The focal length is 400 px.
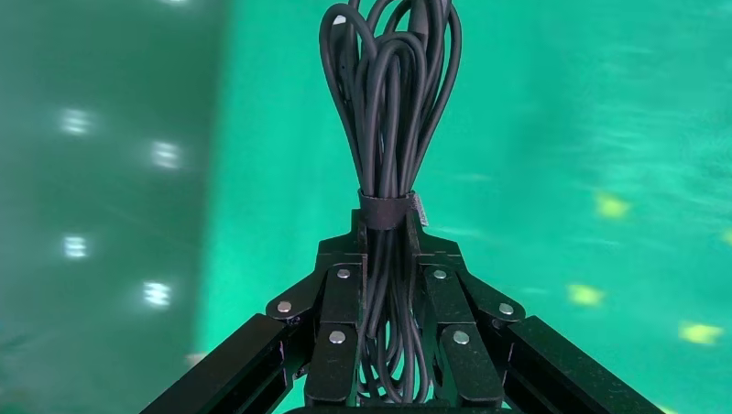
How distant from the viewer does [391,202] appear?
0.485 ft

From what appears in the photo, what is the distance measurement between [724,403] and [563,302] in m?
0.103

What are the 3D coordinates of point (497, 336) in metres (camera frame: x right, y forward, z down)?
(0.035, 0.105, 0.035)

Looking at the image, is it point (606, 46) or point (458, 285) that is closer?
point (458, 285)

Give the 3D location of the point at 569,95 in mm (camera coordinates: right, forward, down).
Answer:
(128, 253, -70)

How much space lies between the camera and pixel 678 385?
0.250 m

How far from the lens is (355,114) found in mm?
143

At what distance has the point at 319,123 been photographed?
303mm

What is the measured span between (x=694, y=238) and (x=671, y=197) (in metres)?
0.028

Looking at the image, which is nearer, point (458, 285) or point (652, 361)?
point (458, 285)

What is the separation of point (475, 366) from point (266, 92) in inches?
11.37

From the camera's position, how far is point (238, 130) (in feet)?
1.123

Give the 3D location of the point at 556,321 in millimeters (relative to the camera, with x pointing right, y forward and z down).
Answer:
(134, 279, 81)

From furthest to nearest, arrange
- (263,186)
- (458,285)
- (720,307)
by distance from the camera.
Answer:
1. (263,186)
2. (720,307)
3. (458,285)

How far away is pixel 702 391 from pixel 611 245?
0.104 metres

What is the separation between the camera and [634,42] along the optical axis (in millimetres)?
232

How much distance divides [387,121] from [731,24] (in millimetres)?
210

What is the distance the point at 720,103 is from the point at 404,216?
201 millimetres

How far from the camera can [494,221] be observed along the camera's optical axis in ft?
0.944

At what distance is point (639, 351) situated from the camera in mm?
257

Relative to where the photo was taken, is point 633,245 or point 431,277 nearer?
point 431,277

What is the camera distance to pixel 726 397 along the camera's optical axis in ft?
0.784

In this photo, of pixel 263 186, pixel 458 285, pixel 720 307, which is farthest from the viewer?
pixel 263 186
